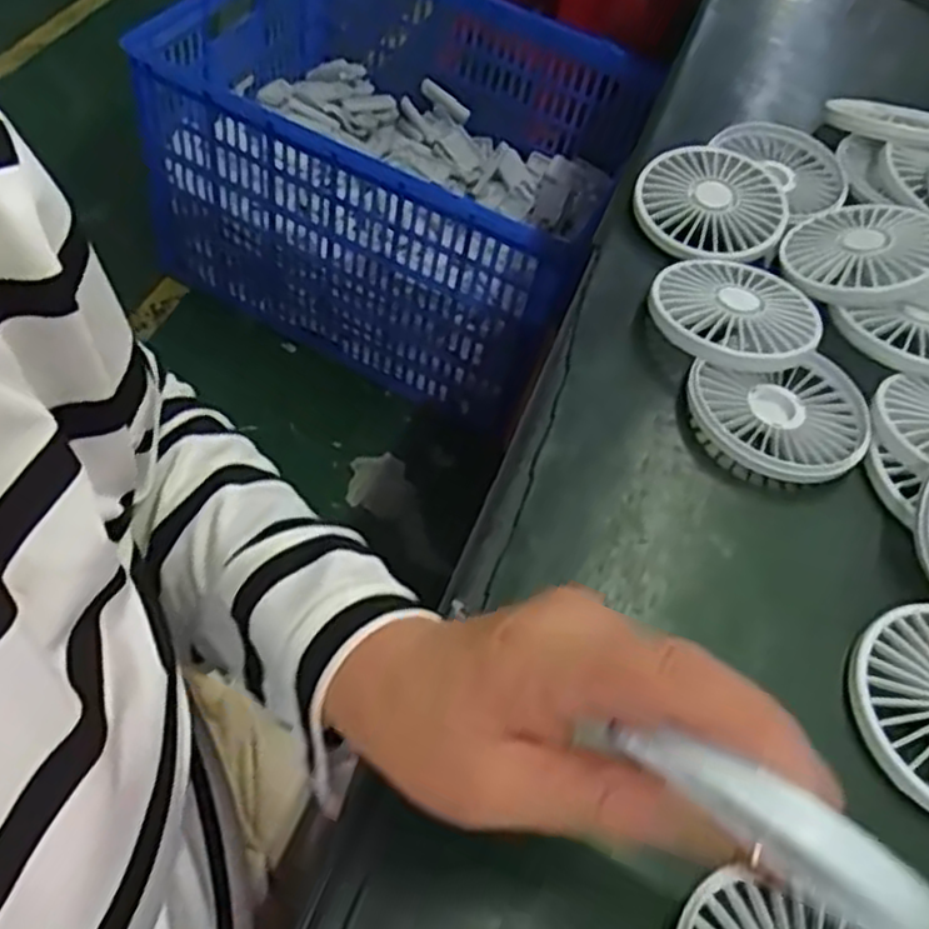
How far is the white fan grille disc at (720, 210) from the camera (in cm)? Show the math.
Edges: (632, 202), (788, 202)
Physical size ≈ 9.1 cm
Size in the image = 788 − 632 = 156 px
Focal length ≈ 880 px
Distance = focal length × physical size / size in the image = 880 × 9.1 / 156 = 51.3 cm
